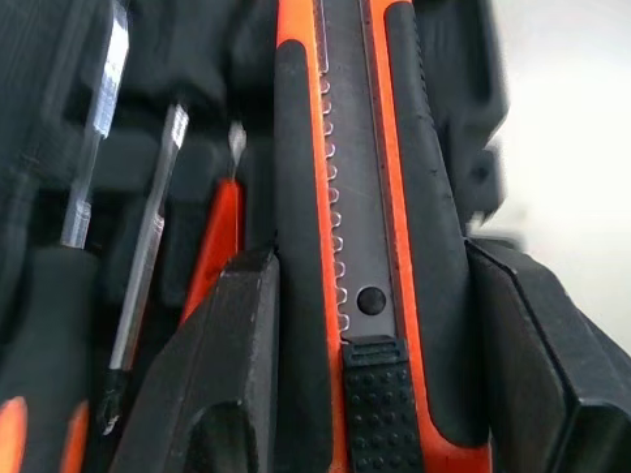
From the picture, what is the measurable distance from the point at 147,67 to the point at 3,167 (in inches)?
1.80

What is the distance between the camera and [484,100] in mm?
145

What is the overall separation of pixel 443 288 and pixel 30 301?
0.094m

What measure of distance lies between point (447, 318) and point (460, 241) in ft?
0.046

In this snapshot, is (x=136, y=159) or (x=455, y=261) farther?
(x=136, y=159)

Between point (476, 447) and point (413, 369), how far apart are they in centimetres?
1.4

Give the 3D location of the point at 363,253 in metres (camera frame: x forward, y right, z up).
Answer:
(0.090, 0.008, -0.003)

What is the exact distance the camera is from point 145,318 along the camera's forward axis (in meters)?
0.128

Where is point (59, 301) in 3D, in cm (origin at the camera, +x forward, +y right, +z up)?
(12.2, -6.0, -1.5)

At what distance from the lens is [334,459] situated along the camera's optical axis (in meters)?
0.076

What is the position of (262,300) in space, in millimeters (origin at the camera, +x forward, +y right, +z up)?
(75, -8, -9)

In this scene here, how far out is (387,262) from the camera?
3.48 inches

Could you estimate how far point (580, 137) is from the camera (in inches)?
6.28

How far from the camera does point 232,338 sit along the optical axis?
0.066 metres

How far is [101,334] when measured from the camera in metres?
0.125

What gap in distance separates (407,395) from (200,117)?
99 millimetres

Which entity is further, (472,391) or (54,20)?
(54,20)

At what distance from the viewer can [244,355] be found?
0.209 feet

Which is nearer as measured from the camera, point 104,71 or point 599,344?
point 599,344

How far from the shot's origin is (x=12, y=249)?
0.121 meters

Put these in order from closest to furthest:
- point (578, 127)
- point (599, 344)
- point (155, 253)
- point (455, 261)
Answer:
point (599, 344), point (455, 261), point (155, 253), point (578, 127)

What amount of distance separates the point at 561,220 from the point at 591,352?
9.8 cm

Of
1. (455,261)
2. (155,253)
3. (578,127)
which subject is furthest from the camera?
(578,127)
